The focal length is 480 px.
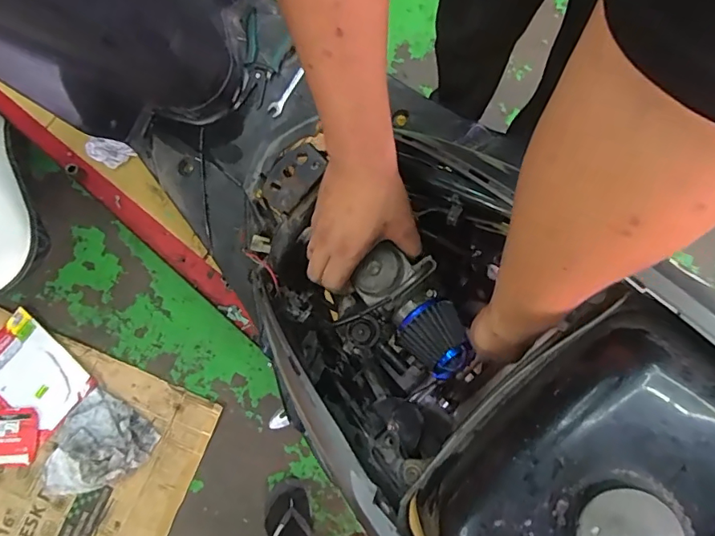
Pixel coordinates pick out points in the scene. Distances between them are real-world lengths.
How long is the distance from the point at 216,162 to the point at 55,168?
2.205 ft

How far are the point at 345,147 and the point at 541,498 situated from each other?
0.299 metres

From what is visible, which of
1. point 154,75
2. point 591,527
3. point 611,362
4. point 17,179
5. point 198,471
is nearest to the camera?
point 591,527

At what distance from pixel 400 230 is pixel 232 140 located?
459mm

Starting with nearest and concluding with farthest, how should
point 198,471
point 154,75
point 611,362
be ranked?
point 611,362 < point 154,75 < point 198,471

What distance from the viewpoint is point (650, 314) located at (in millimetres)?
317

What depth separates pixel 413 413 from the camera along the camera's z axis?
46.5 centimetres

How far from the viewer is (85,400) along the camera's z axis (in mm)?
1122

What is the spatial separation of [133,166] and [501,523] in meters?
1.005

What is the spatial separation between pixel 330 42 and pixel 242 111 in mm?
489

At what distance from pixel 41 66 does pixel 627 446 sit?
793mm

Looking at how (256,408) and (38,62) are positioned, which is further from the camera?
(256,408)

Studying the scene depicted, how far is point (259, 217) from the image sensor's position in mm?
770

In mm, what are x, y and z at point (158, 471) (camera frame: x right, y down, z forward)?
(-446, 457, 1089)

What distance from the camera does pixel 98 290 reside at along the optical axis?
1178 millimetres

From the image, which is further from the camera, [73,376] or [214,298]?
[73,376]

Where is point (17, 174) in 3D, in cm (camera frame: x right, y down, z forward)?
(-69.2, -19.0, 98.9)

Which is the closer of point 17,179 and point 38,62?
point 38,62

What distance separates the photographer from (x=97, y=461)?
106.6cm

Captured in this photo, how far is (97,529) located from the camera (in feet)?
3.531

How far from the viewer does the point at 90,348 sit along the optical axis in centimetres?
114.8

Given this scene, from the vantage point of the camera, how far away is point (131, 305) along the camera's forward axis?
1151mm

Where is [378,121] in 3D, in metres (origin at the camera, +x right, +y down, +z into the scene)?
(0.018, -0.123, 0.406)
